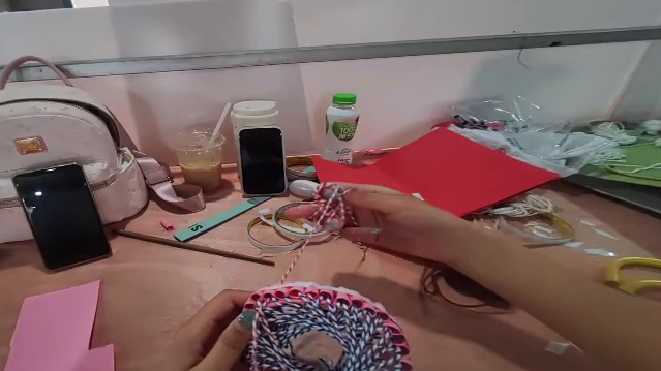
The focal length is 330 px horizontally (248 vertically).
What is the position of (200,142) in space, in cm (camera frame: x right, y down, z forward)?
(-21.3, -9.3, 50.3)

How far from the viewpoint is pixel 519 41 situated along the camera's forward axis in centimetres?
71.2

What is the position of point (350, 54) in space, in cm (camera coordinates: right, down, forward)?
(3.4, -29.8, 55.6)

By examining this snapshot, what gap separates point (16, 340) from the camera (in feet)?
0.908

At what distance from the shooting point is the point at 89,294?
1.087 ft

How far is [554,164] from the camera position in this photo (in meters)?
0.677

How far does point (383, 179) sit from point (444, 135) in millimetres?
180

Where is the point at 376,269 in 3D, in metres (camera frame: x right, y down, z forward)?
(0.046, 0.127, 0.444)

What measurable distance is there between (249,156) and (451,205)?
68.4 centimetres

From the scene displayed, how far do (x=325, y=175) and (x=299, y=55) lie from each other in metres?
0.278

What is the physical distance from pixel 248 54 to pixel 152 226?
1.316ft

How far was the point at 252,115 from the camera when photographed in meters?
0.520

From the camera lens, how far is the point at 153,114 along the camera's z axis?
0.549 m

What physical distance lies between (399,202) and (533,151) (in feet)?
1.585

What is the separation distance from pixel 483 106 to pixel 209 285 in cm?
70.1

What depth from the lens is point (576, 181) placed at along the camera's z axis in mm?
706

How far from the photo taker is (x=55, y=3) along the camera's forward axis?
7.688 ft

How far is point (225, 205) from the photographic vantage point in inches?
20.56
